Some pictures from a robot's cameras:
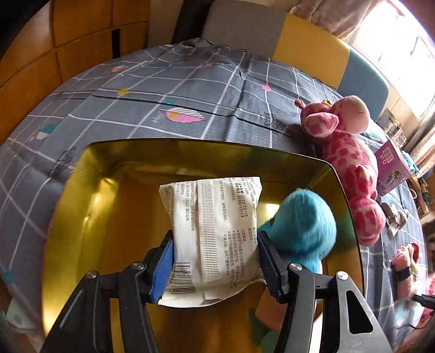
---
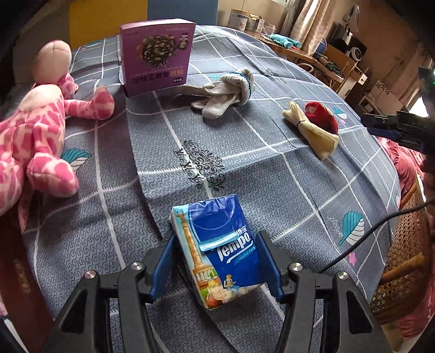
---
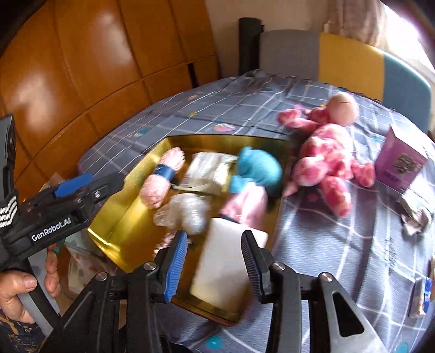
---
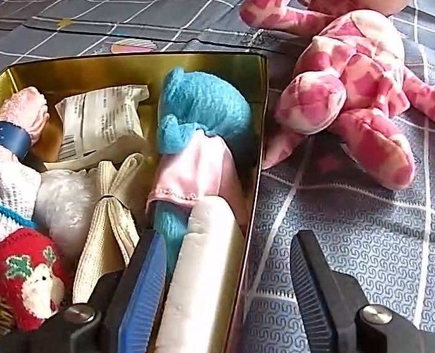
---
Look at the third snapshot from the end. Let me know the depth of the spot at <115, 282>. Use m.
0.064 metres.
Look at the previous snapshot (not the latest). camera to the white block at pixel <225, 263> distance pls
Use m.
0.157 metres.
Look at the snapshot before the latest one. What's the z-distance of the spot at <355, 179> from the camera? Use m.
0.240 metres.
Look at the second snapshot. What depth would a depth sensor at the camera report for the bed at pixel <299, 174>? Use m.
0.186 metres.
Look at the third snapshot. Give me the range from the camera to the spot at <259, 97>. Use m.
0.520 metres.
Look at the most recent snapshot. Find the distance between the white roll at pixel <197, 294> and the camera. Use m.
0.161 metres.
